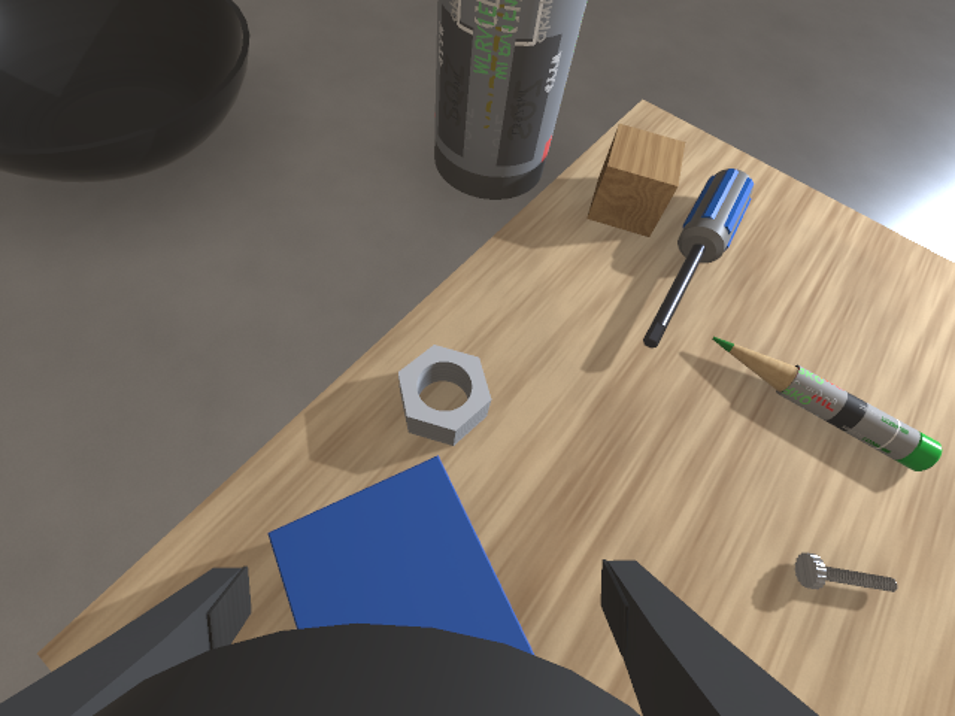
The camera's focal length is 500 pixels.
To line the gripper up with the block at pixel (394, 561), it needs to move 11 mm left.
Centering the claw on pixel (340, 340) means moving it 45 mm left and 43 mm up.
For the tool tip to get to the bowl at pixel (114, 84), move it 185 mm left, 175 mm up and 193 mm forward.
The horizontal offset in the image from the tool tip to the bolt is 130 mm right.
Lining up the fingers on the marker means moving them 163 mm right and 16 mm up.
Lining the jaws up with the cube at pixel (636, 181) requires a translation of 89 mm right and 115 mm up.
